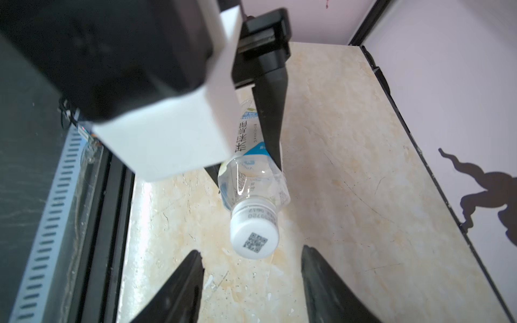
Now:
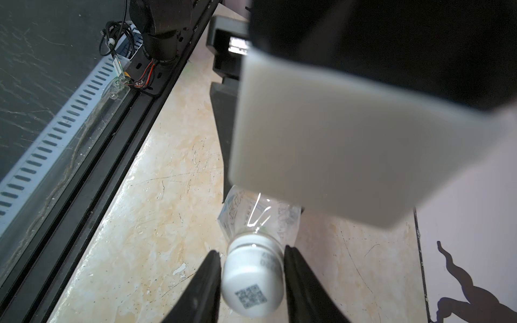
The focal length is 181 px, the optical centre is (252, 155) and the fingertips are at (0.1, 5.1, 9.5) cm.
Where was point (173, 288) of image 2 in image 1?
[209, 301]
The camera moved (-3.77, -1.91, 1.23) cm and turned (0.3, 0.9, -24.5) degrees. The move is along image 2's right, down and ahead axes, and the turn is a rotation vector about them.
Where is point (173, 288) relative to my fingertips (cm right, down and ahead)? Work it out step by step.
In image 1: (209, 301)
Lens distortion: small, but non-square pixels can throw off triangulation
Depth ≈ 27.6 cm
Right of the camera ≈ -12.0 cm
Down from the camera ≈ 19.0 cm
Offset = (right, down, depth) - fingertips = (-12.0, 19.0, 27.6) - (0.1, 5.1, 9.5) = (-12.1, 13.9, 18.1) cm
Between the fingers? no
